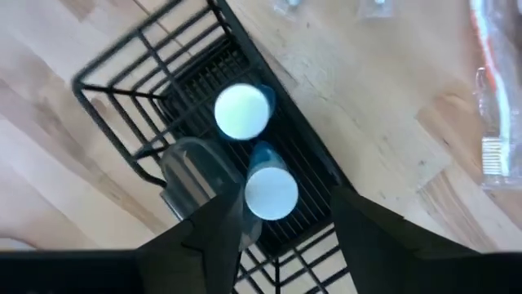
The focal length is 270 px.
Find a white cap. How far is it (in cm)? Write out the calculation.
Pixel: (271, 189)
Endpoints: (271, 167), (271, 220)
Size in the image = 220 − 167 = 53 px
Actual size ≈ 2.2 cm
Depth = focal length × actual size ÷ size in the image = 270 × 2.2 ÷ 53 = 11.2 cm
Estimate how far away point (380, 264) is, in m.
0.070
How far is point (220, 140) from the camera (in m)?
0.205
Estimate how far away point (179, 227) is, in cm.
6.8
